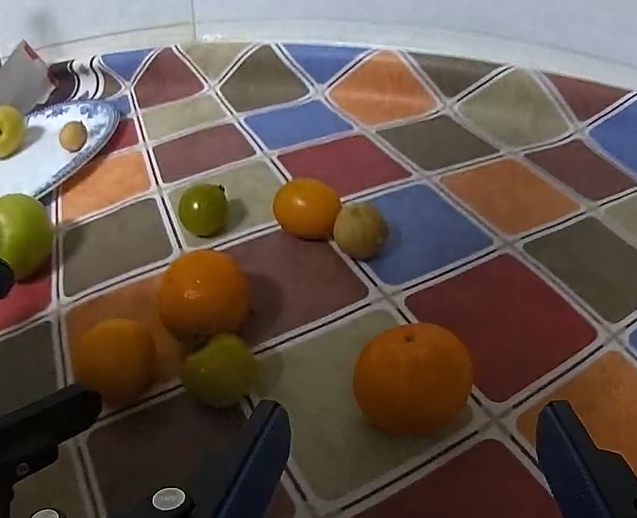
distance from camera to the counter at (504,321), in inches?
about 7.6 inches
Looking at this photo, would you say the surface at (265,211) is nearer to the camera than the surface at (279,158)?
yes
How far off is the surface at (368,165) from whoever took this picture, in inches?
about 11.6 inches
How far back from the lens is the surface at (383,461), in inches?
about 6.0 inches
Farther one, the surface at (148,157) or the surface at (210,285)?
the surface at (148,157)
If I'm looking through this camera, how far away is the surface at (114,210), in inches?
about 11.0 inches
